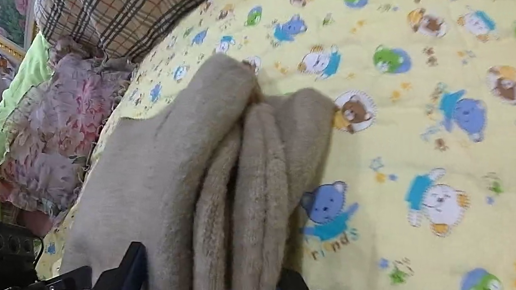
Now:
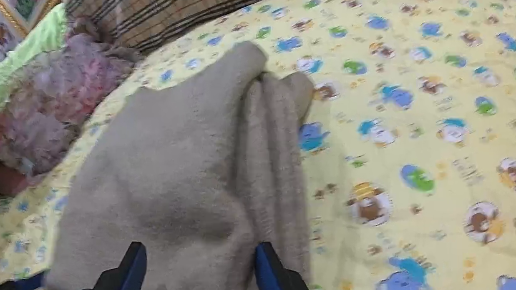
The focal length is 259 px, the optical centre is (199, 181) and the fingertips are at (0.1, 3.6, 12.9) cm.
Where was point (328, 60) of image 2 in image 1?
[350, 51]
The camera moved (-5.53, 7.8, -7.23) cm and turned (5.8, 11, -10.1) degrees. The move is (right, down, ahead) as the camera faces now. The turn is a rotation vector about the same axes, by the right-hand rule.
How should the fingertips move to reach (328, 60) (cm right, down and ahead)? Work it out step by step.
In image 1: (350, 51)
Lens distortion: too large to triangulate
Depth ~ 24.5 cm
Right of the camera ~ 14.7 cm
Down from the camera ~ -13.8 cm
Offset = (right, down, depth) - fingertips = (14.7, -13.8, 24.5) - (0.1, 3.6, 12.9) = (14.6, -17.4, 11.6) cm
Between the fingers? no
